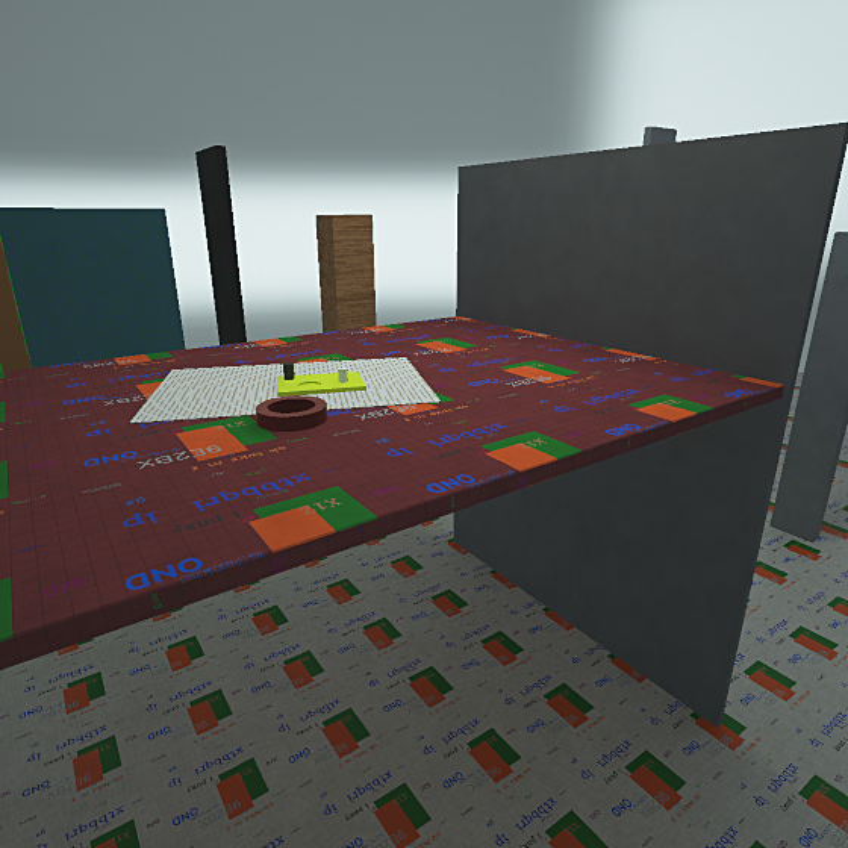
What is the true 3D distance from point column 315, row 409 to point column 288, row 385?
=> approx. 215 millimeters
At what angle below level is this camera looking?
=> approx. 20 deg
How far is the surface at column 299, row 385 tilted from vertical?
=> approx. 84 deg
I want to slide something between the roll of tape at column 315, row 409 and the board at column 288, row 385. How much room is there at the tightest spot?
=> approx. 82 millimeters
